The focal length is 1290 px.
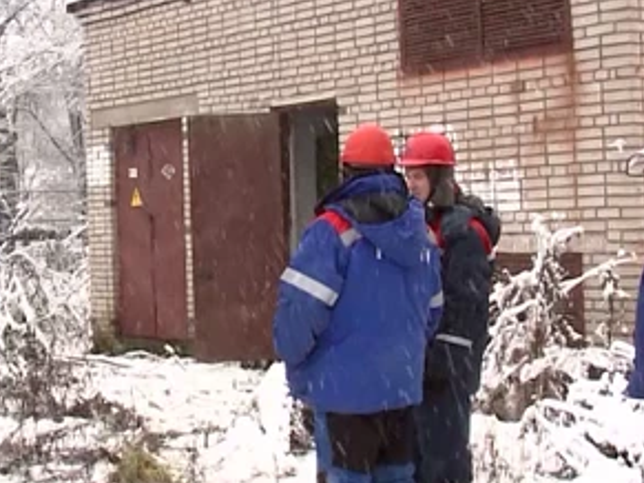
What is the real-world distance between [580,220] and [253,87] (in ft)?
12.4

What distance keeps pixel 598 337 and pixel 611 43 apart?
6.49 feet

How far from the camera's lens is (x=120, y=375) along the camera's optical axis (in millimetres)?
11426

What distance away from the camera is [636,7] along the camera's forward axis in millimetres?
8880

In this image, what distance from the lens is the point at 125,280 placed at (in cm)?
1323

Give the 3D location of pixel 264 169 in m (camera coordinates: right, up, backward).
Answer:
(-0.52, 0.65, -11.66)

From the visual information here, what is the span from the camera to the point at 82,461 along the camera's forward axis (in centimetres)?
793

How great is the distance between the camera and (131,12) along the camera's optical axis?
43.2ft

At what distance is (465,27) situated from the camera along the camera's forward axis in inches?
389

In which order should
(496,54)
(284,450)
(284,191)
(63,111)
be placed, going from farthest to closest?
(63,111)
(284,191)
(496,54)
(284,450)

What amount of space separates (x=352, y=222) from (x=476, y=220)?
1216 mm

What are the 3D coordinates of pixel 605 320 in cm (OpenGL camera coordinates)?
(187, -52, -886)

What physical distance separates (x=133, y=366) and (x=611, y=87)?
5285 mm

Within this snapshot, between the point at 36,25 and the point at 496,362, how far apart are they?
19.3 meters

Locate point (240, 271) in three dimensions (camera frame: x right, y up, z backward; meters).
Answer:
(-0.75, -0.27, -11.72)

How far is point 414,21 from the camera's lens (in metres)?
10.3

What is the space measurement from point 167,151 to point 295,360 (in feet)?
26.0

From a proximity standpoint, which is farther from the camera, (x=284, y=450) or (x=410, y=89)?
(x=410, y=89)

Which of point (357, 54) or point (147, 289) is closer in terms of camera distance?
point (357, 54)

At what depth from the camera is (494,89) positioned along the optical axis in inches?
383

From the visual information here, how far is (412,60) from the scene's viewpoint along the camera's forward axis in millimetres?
10343

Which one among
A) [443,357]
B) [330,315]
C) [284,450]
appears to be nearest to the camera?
[330,315]

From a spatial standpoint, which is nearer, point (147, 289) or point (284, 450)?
point (284, 450)
